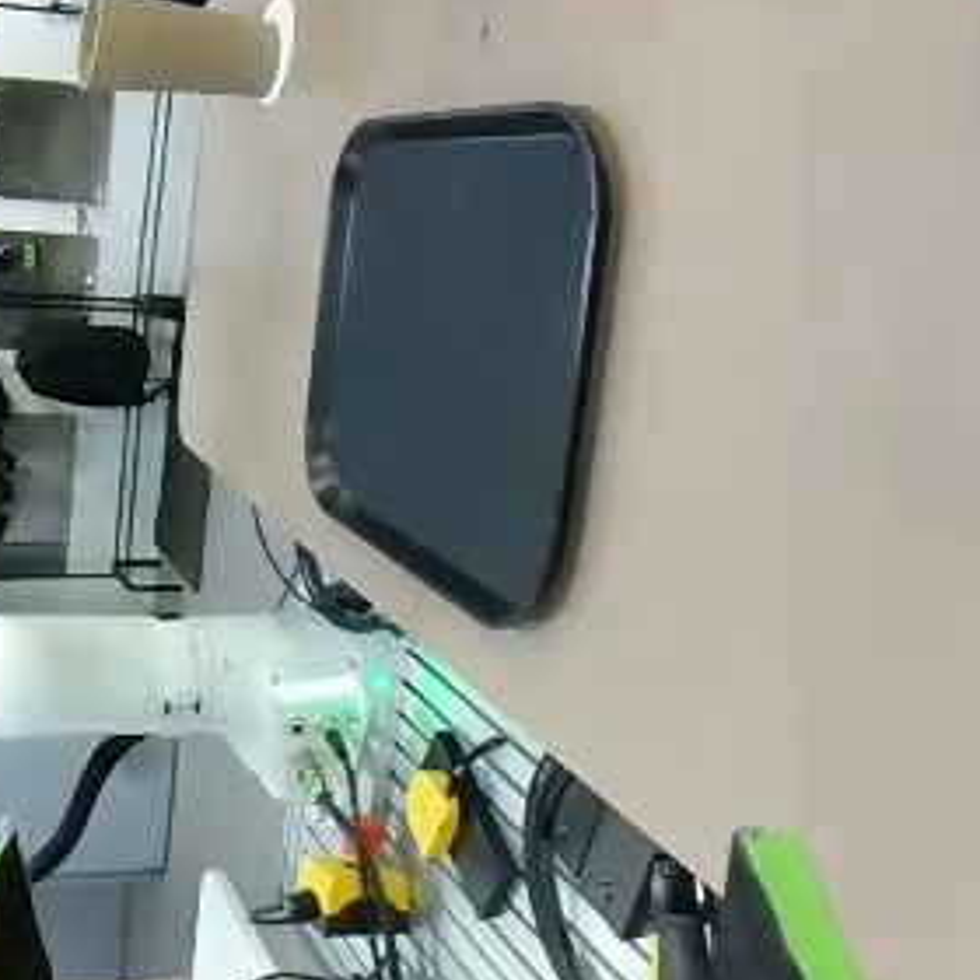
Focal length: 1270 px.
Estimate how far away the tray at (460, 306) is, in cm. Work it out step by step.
True size ~ 26.3 cm
Edge pixels: (429, 582), (481, 109)
Size in the image = sqrt((481 - 429)**2 + (582 - 109)**2) = 476 px
Depth = focal length * true size / size in the image = 1270 * 26.3 / 476 = 70.2 cm
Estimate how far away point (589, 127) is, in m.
0.561
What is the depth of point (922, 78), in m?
0.383
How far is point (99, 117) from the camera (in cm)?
435.3
